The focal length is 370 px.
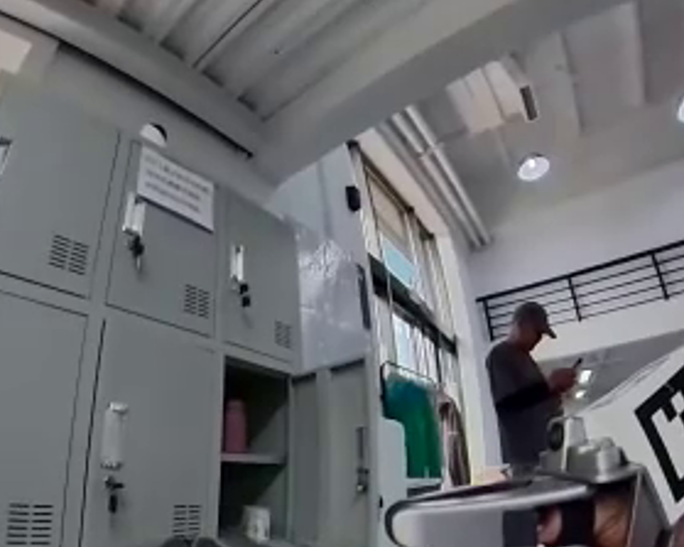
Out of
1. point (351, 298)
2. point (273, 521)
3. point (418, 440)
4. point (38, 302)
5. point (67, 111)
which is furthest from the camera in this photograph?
point (418, 440)

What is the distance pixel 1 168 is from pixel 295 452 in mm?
892

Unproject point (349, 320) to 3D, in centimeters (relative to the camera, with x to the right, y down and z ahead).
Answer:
(3.0, 16.9, 140.8)

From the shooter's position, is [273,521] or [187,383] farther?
[273,521]

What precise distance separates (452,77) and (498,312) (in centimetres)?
637.3

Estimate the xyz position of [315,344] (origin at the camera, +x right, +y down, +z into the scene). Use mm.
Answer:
(-75, 210, 1117)

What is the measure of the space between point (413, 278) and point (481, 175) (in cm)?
284.9

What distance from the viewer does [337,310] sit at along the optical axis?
1352 millimetres

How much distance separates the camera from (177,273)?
72.5 cm

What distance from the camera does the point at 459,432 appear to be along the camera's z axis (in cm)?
295.0

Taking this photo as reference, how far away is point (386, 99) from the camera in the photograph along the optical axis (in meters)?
1.850

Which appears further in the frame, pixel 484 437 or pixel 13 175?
pixel 484 437

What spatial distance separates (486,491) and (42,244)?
0.661 meters

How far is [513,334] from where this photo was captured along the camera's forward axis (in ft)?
7.378

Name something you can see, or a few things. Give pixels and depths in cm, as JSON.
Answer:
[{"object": "lockers", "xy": [57, 383], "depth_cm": 42.0}]

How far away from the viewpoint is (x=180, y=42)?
1608 mm

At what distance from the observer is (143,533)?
1.451 feet

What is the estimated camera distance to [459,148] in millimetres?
6385
